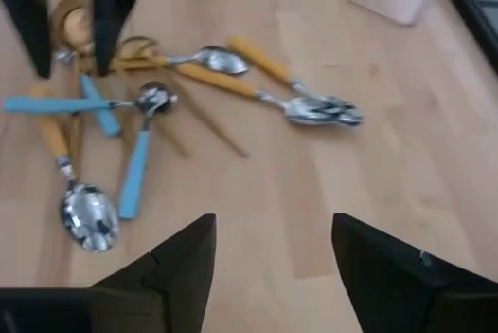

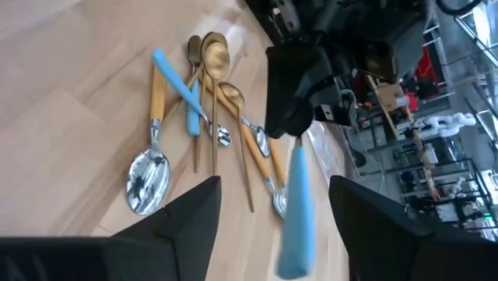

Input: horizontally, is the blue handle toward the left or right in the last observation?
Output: Left
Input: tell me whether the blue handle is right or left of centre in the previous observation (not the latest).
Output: Left
